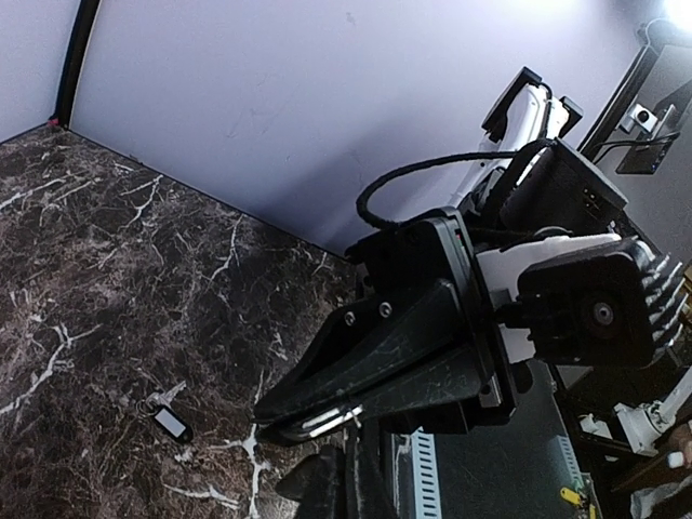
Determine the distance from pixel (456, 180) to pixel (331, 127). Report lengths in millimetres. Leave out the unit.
254
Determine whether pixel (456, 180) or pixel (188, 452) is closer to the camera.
pixel (188, 452)
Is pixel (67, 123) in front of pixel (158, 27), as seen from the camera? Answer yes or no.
No.
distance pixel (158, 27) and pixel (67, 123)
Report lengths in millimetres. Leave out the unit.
311
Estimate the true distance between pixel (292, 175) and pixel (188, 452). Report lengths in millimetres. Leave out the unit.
529
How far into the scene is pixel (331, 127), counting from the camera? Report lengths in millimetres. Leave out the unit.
642
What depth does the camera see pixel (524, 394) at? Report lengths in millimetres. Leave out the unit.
636
